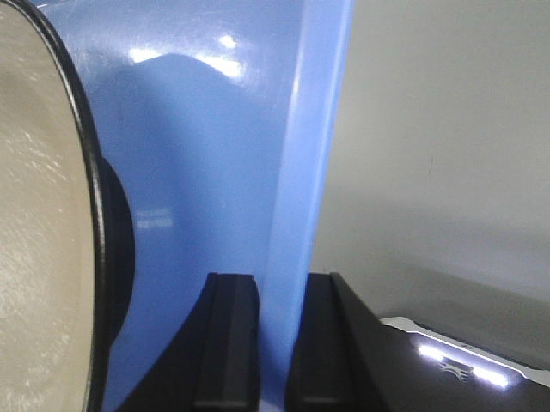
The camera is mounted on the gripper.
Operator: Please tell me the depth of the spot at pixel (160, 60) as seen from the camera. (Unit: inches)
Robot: 6.4 inches
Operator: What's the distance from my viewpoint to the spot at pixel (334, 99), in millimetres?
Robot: 108 millimetres
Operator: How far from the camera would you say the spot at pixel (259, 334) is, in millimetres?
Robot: 98 millimetres
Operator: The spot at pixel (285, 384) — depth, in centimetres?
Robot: 9.4 centimetres
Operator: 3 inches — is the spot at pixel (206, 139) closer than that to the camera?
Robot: nope
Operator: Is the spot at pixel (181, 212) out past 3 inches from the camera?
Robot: yep
